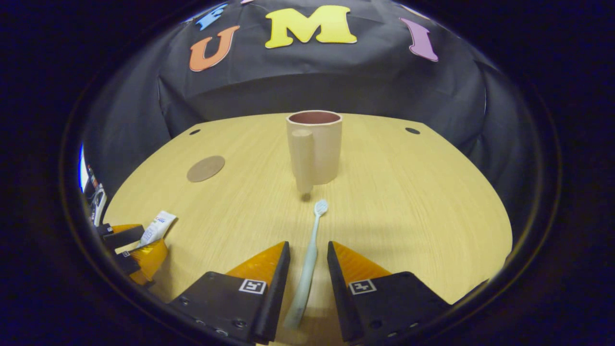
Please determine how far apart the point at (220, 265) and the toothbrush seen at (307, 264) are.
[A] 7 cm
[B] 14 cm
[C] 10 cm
C
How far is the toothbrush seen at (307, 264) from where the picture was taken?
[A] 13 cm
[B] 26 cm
A
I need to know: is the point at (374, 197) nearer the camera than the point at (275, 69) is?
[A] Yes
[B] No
A
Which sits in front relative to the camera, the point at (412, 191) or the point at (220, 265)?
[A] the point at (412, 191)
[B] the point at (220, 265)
B
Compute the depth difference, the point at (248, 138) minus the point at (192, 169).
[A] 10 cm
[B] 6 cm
A
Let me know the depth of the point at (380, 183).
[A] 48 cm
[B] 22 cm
B
